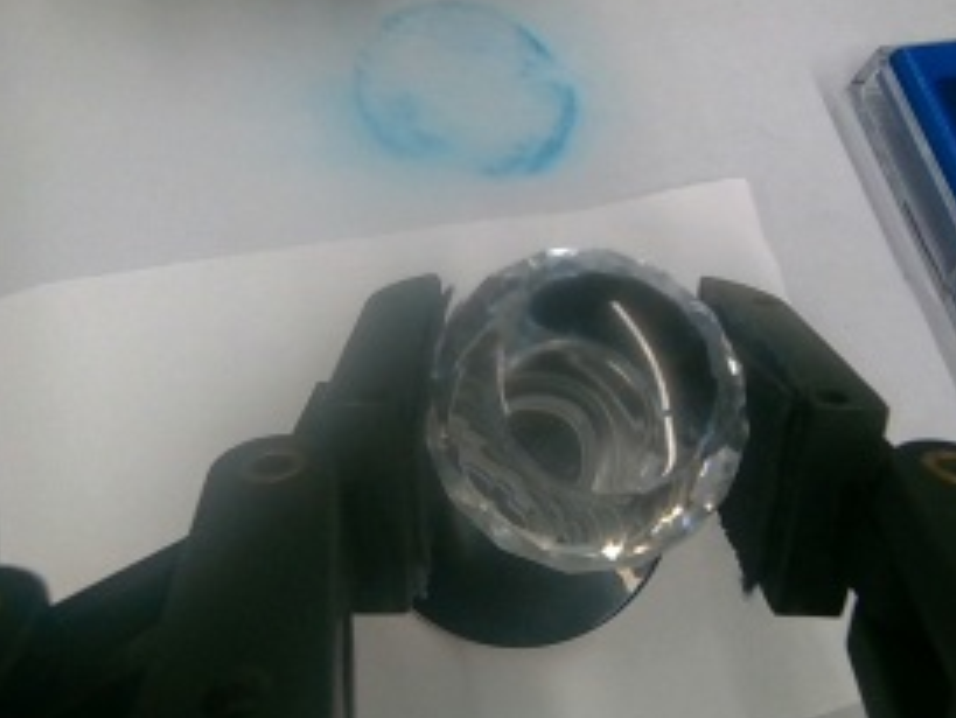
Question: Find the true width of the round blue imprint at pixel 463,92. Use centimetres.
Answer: 4.8 centimetres

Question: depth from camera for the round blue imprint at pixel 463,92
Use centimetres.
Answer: 16.6 centimetres

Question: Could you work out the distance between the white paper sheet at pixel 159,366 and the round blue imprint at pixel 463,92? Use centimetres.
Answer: 8.4 centimetres

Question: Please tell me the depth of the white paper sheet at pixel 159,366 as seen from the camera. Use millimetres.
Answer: 136 millimetres

